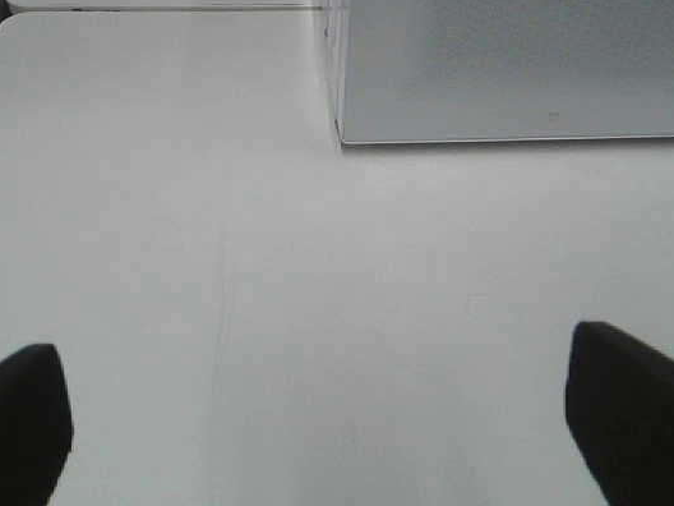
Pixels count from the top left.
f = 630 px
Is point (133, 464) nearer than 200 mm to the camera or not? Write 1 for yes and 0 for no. 0
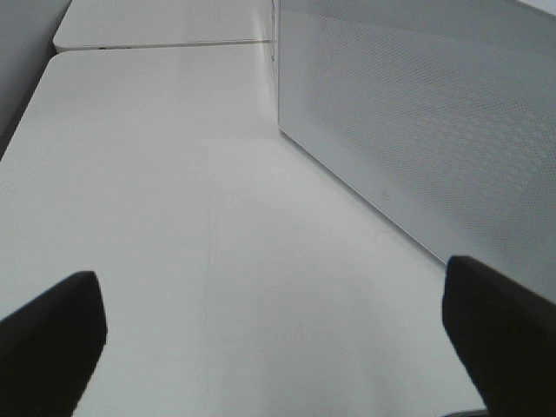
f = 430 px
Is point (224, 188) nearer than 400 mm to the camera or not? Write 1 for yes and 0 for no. 0
